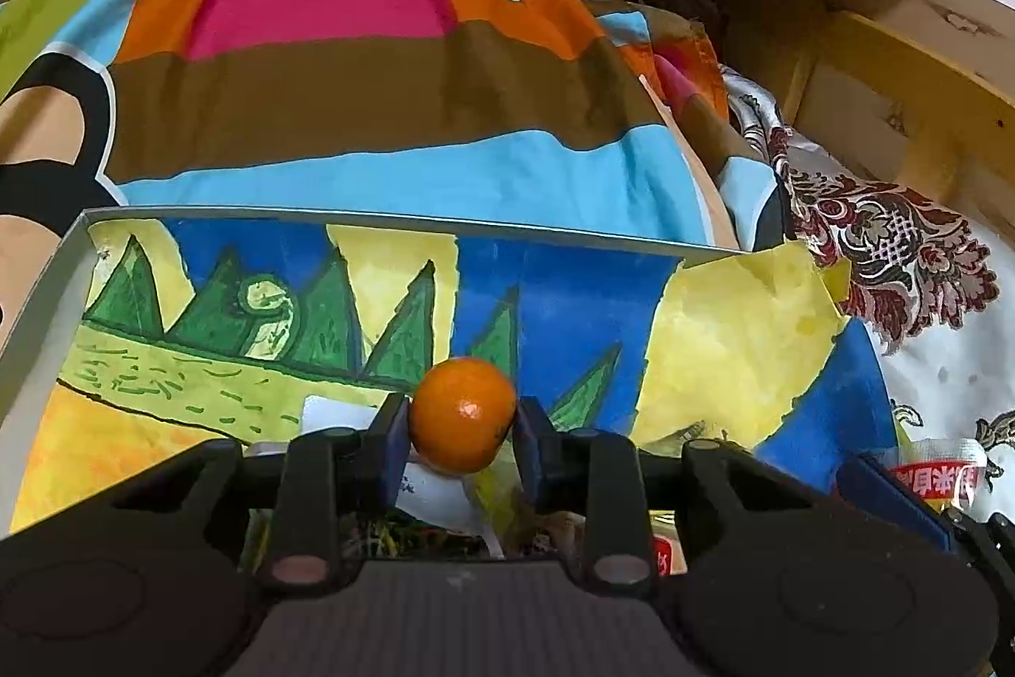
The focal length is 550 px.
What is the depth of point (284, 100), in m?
0.25
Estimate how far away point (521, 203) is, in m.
0.24
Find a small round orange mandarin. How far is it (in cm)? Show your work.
Pixel: (463, 414)
Endpoints: (433, 469), (486, 361)
Apparent span = √((486 - 433)² + (469 - 361)²) = 120 px
Real span ≈ 3.1 cm
Distance from the camera = focal length × real span / apparent span = 550 × 3.1 / 120 = 14.2 cm
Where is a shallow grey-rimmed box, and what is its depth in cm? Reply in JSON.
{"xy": [17, 349], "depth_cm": 16.4}
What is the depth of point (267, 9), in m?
0.26
